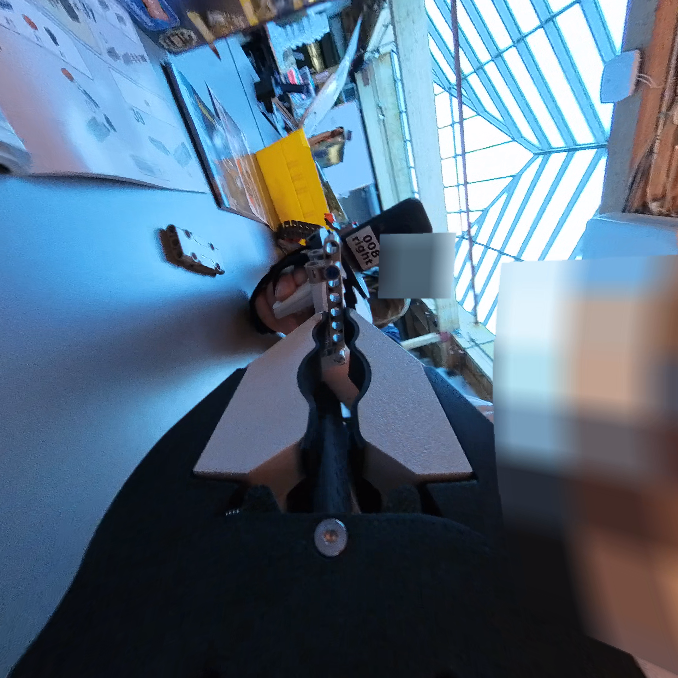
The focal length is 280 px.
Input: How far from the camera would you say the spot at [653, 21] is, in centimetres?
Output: 167.8 centimetres.
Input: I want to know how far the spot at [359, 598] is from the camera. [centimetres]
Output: 4.3 centimetres or so.
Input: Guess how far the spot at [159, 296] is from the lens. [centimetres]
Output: Maybe 16.0 centimetres.
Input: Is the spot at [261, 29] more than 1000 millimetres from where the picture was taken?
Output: yes
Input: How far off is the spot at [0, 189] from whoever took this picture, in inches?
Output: 3.8 inches.
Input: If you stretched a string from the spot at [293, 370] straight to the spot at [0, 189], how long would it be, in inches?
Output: It comes to 4.6 inches.
